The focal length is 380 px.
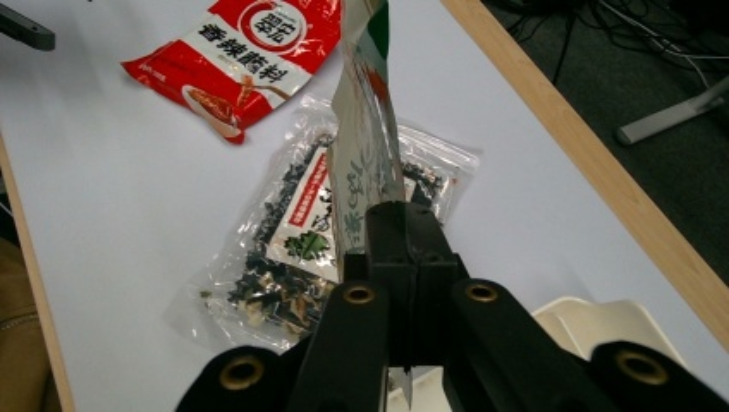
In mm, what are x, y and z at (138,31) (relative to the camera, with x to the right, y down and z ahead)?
(-248, -192, 408)

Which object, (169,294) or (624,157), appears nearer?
(169,294)

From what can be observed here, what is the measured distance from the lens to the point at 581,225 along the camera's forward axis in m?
0.38

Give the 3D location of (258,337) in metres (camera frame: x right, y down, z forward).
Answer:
(-0.082, 0.103, 0.291)

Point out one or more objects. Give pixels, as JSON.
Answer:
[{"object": "pouch", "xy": [361, 129]}]

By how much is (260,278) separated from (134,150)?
184 millimetres

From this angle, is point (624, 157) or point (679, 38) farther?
point (679, 38)

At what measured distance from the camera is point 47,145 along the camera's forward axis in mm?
346

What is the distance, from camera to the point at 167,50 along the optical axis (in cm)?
38.2

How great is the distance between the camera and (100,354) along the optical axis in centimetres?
28.5

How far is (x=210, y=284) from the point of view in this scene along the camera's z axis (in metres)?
0.31

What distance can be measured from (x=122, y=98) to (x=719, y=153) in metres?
1.82

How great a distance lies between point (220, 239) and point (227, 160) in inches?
3.15

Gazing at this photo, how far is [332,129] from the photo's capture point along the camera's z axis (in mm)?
372

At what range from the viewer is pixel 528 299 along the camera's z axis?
345mm

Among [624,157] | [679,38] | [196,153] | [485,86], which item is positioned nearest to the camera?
[196,153]

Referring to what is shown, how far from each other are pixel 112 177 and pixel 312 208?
188 mm

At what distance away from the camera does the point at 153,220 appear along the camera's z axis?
330 millimetres
